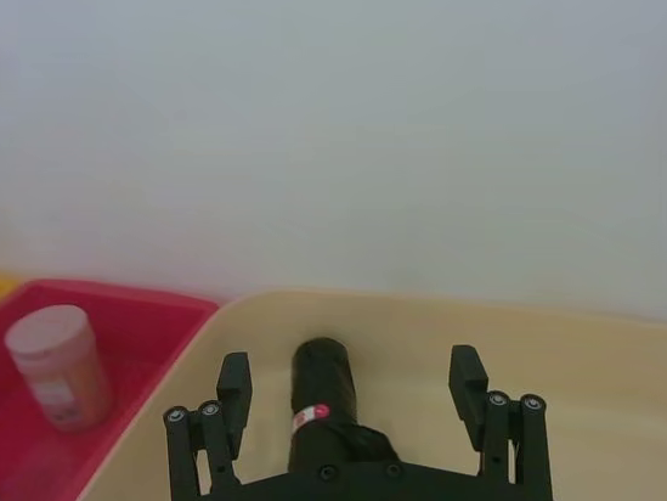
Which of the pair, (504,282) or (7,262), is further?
(7,262)

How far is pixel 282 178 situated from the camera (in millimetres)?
333

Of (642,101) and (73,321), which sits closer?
(642,101)

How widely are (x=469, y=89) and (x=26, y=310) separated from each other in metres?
0.375

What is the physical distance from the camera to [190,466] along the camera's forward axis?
0.434 ft

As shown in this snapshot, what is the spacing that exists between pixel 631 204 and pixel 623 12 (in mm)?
108

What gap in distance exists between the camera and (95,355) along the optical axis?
0.335 metres

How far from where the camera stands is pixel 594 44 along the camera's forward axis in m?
0.250

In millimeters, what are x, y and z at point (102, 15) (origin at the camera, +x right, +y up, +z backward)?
(-145, 148, -300)

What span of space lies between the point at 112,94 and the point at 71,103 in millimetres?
36

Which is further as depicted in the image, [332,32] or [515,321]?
[515,321]

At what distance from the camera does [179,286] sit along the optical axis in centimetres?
40.3

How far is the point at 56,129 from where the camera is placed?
0.350 meters

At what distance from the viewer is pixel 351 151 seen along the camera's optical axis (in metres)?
0.312

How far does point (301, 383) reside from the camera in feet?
1.071

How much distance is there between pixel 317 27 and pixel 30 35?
19.7cm

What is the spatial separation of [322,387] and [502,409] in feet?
0.607

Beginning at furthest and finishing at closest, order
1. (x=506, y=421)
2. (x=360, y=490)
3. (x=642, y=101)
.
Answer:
(x=642, y=101) > (x=506, y=421) > (x=360, y=490)

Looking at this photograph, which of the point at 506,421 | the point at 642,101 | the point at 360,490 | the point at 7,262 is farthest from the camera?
the point at 7,262

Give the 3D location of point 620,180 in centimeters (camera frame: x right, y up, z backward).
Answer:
(16.9, 4.1, -28.0)

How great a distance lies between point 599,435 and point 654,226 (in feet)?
0.489

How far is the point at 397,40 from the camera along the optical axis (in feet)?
0.890

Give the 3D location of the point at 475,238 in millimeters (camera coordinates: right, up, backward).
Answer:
(96, 8, -323)
